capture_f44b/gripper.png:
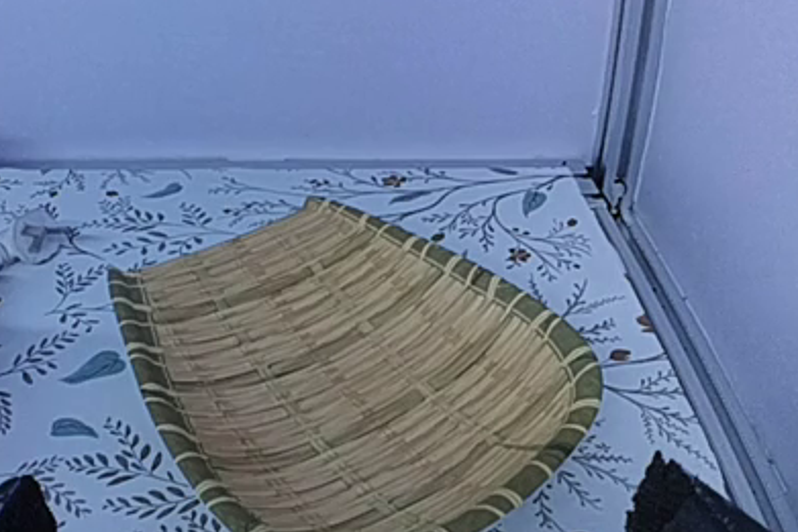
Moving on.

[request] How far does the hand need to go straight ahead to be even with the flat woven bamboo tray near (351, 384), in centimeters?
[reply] The flat woven bamboo tray near (351, 384) is 16.3 centimetres ahead.
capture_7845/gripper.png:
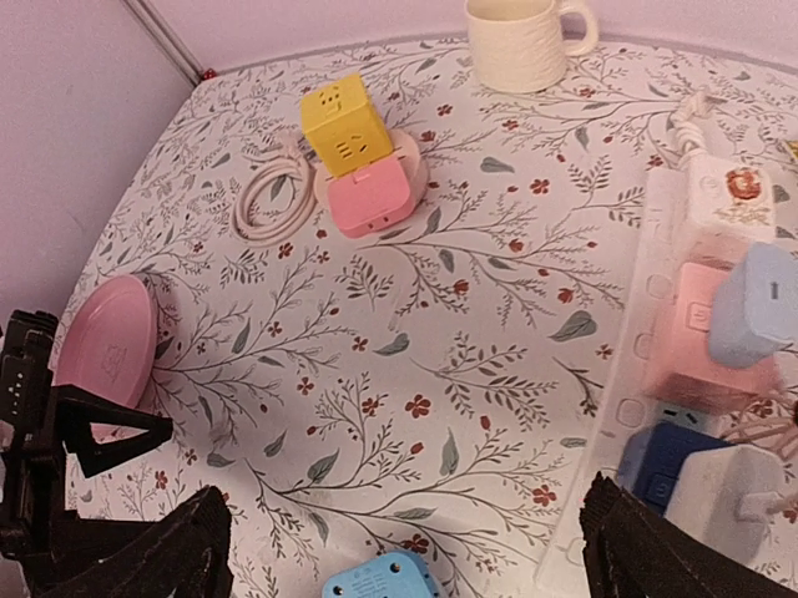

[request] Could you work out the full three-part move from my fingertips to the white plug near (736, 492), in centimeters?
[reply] It's 11.0 centimetres to the right, 1.4 centimetres down and 0.0 centimetres forward.
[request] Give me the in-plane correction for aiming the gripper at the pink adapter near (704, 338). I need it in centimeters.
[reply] Shift it 14.0 centimetres to the right and 0.0 centimetres up.
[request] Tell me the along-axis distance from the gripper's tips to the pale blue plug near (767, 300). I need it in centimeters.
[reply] About 4.8 centimetres.
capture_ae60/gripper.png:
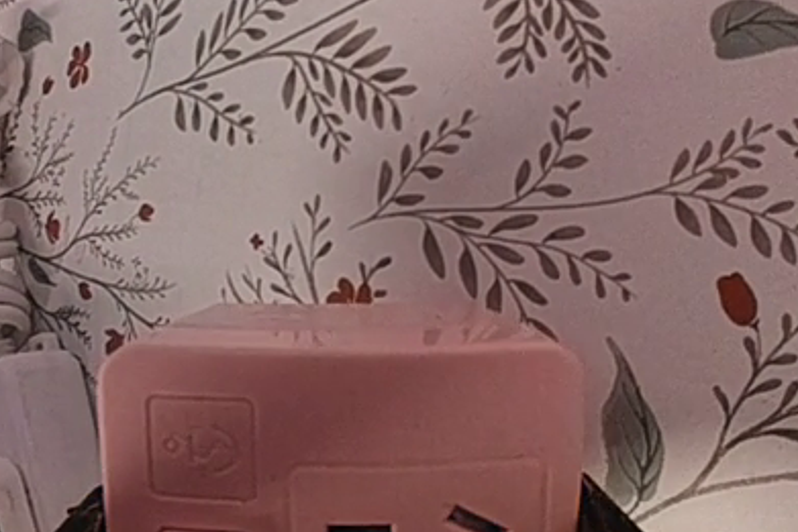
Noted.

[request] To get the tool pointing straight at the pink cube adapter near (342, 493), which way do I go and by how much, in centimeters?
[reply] Slide 0.0 centimetres to the left and 1.9 centimetres up.
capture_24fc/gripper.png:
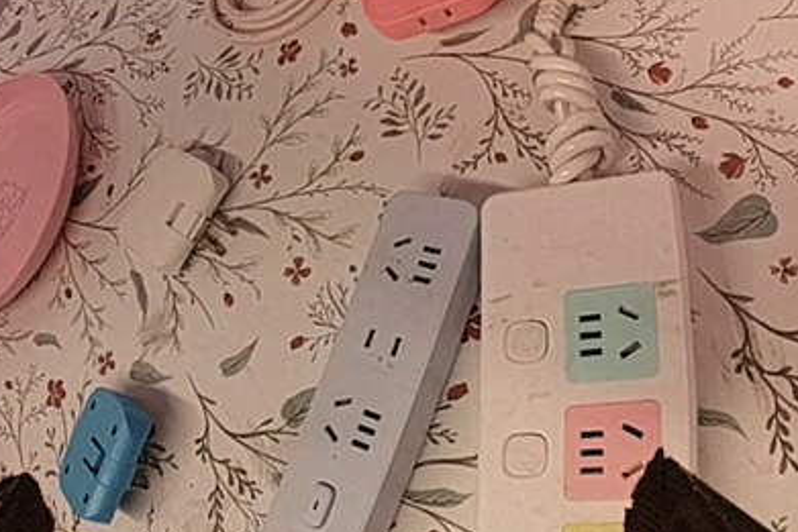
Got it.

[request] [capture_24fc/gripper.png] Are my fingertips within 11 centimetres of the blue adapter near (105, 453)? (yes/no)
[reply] no
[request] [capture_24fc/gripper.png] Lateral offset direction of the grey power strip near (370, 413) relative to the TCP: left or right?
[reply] The grey power strip near (370, 413)? right.
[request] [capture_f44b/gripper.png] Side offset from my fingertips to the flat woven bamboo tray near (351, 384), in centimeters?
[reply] Best guess: 0.7 centimetres to the right.
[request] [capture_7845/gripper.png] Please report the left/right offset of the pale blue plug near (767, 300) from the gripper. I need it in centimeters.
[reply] Estimate: 14.1 centimetres to the right.
